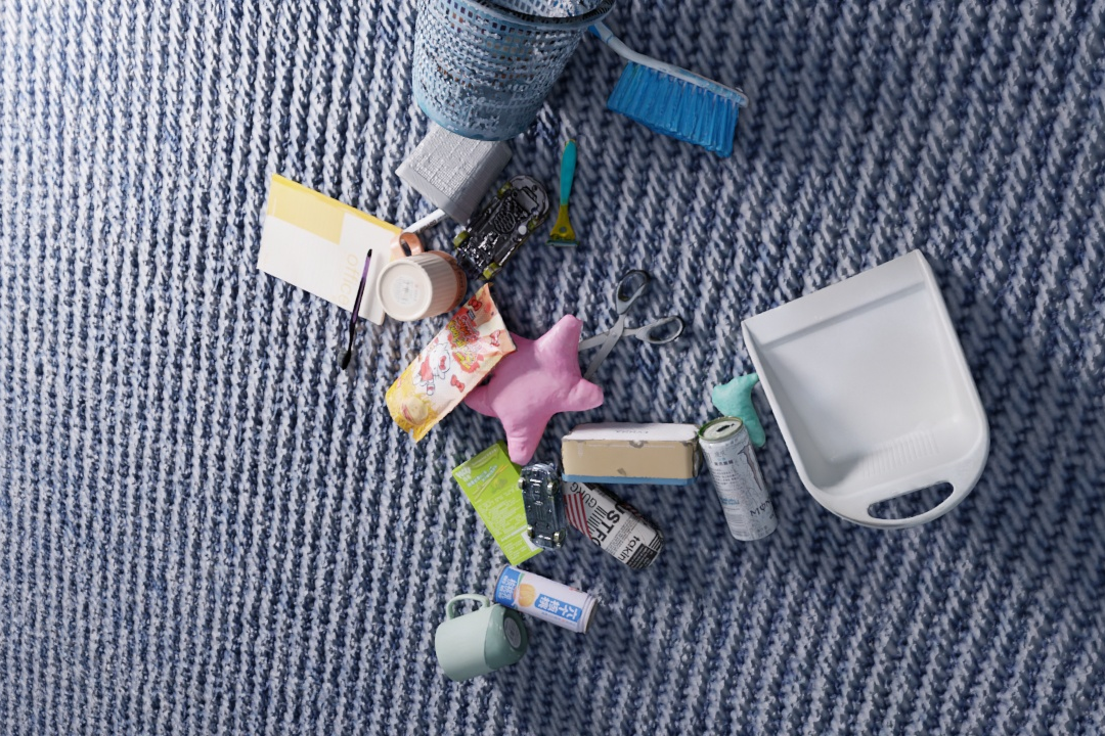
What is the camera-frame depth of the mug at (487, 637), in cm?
129.2
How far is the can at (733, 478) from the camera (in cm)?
113.1
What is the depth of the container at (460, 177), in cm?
115.7
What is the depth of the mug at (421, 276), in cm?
120.2
